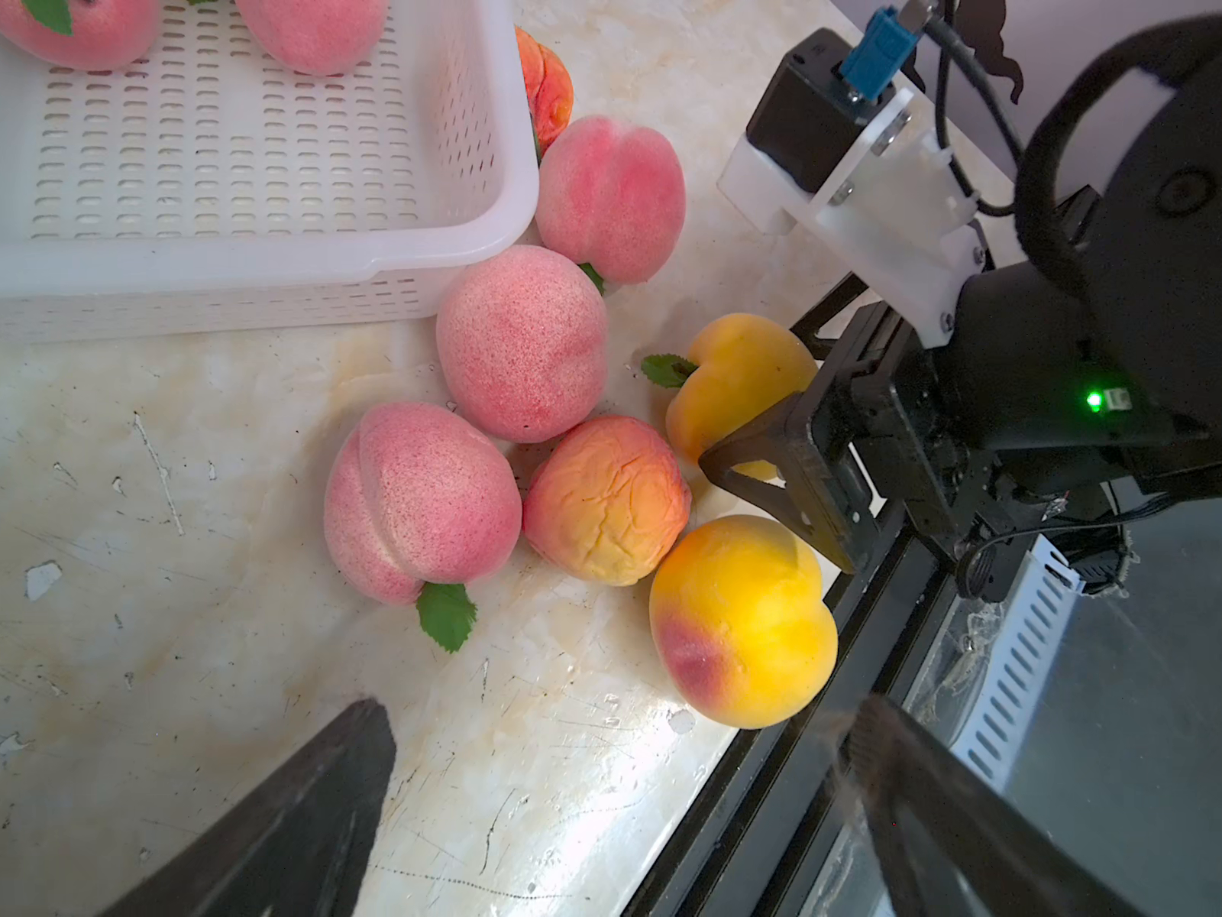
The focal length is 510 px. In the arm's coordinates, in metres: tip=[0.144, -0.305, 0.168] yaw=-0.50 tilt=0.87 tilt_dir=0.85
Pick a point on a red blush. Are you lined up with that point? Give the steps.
Red blush: at (703, 659)
Spot straight below the gripper: (529, 684)
Error right in the picture ≈ 0.062 m
Error up in the picture ≈ 0.010 m
Picture right, in the arm's axes = (cos(yaw), sin(yaw)) = (cos(-0.50), sin(-0.50)) = (0.878, -0.479)
Picture up, in the arm's axes = (-sin(yaw), cos(yaw)) = (0.479, 0.878)
Move = error right × picture right + error up × picture up = 0.062 × (0.878, -0.479) + 0.010 × (0.479, 0.878) = (0.059, -0.021) m
Target = tip + move = (0.144, -0.305) + (0.059, -0.021) = (0.203, -0.326) m
Distance to move = √(0.059² + (-0.021)²) = 0.063 m
Lined up (within 0.02 m)? 0.063 ≥ 0.02, so no
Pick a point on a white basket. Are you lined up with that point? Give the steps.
White basket: at (194, 270)
Spot straight below the gripper: (529, 684)
Error right in the picture ≈ -0.117 m
Error up in the picture ≈ 0.112 m
Picture right, in the arm's axes = (cos(yaw), sin(yaw)) = (cos(-0.50), sin(-0.50)) = (0.878, -0.479)
Picture up, in the arm's axes = (-sin(yaw), cos(yaw)) = (0.479, 0.878)
Move = error right × picture right + error up × picture up = -0.117 × (0.878, -0.479) + 0.112 × (0.479, 0.878) = (-0.049, 0.154) m
Target = tip + move = (0.144, -0.305) + (-0.049, 0.154) = (0.095, -0.151) m
Distance to move = √((-0.049)² + 0.154²) = 0.162 m
Lined up (within 0.02 m)? 0.162 ≥ 0.02, so no
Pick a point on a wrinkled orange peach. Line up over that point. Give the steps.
Wrinkled orange peach: at (606, 500)
Spot straight below the gripper: (529, 684)
Error right in the picture ≈ 0.020 m
Error up in the picture ≈ 0.066 m
Picture right, in the arm's axes = (cos(yaw), sin(yaw)) = (cos(-0.50), sin(-0.50)) = (0.878, -0.479)
Picture up, in the arm's axes = (-sin(yaw), cos(yaw)) = (0.479, 0.878)
Move = error right × picture right + error up × picture up = 0.020 × (0.878, -0.479) + 0.066 × (0.479, 0.878) = (0.049, 0.048) m
Target = tip + move = (0.144, -0.305) + (0.049, 0.048) = (0.193, -0.257) m
Distance to move = √(0.049² + 0.048²) = 0.069 m
Lined up to begin with (within 0.02 m)? 0.069 ≥ 0.02, so no
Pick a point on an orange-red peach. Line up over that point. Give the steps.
Orange-red peach: at (548, 87)
Spot straight below the gripper: (529, 684)
Error right in the picture ≈ -0.013 m, after correcting for the viewing angle (in raw pixels, the point is right of the landing spot)
Error up in the picture ≈ 0.282 m
Picture right, in the arm's axes = (cos(yaw), sin(yaw)) = (cos(-0.50), sin(-0.50)) = (0.878, -0.479)
Picture up, in the arm's axes = (-sin(yaw), cos(yaw)) = (0.479, 0.878)
Move = error right × picture right + error up × picture up = -0.013 × (0.878, -0.479) + 0.282 × (0.479, 0.878) = (0.124, 0.254) m
Target = tip + move = (0.144, -0.305) + (0.124, 0.254) = (0.268, -0.051) m
Distance to move = √(0.124² + 0.254²) = 0.283 m
Lined up to begin with (within 0.02 m)? 0.283 ≥ 0.02, so no
